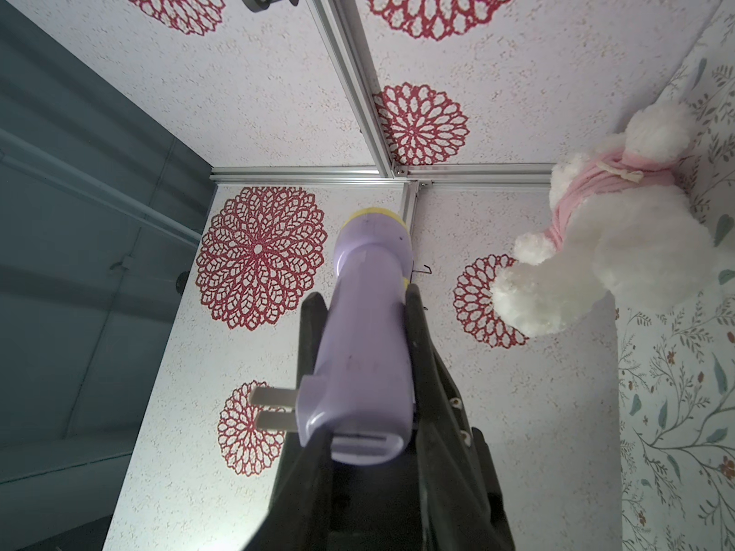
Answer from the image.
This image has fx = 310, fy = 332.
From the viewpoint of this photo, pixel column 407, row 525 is 0.100 m away.
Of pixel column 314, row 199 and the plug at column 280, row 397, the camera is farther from pixel column 314, row 199.
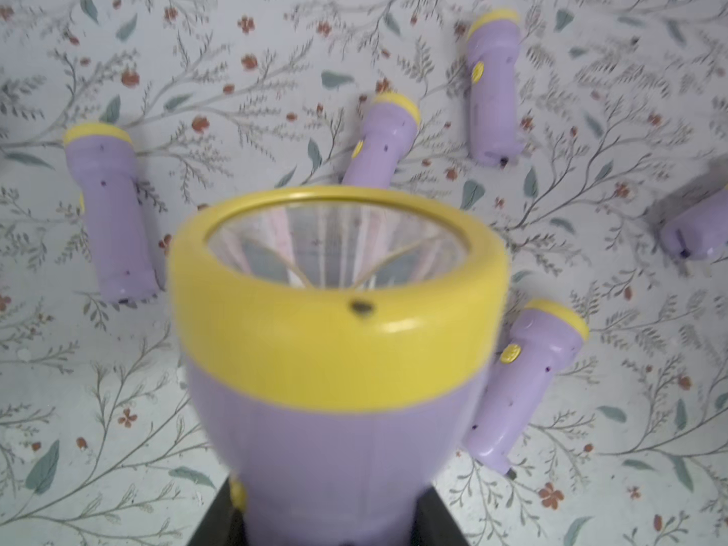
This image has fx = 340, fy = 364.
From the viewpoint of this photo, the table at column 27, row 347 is 0.222 m away.
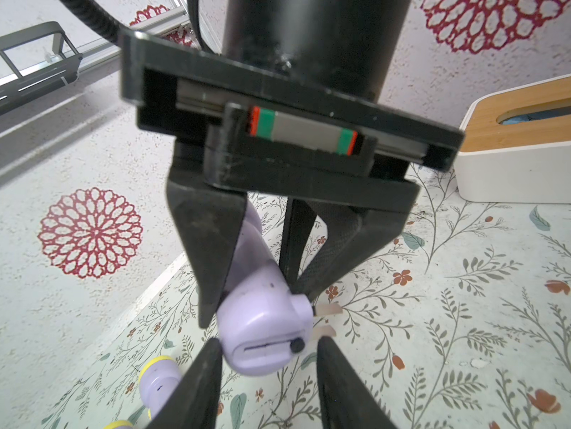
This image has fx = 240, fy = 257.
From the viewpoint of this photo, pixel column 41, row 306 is 0.407 m away.
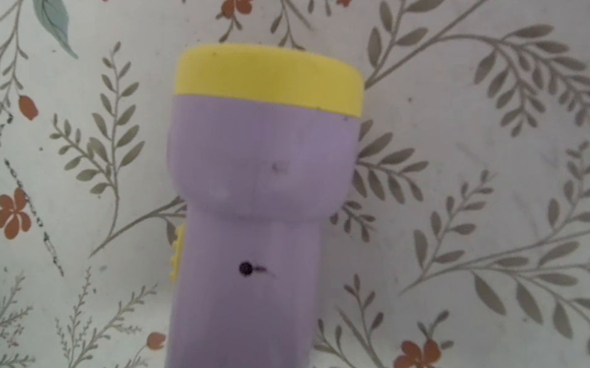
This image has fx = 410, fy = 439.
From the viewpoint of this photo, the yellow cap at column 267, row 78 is 0.083 m away.
